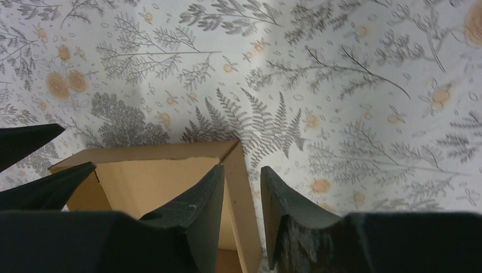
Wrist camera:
Robot, how far forward along the gripper's pointing direction is the paper box at (142, 174) from your fingertips (centimeters)? -> 11.3 centimeters
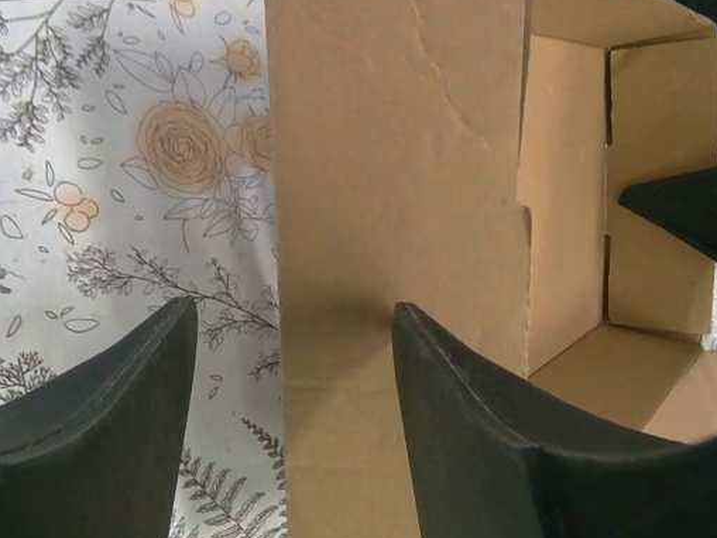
Robot, how far forward along the gripper's pointing direction is the paper box at (496, 81) from your fingertips (centimeters)? -> 4.1 centimeters
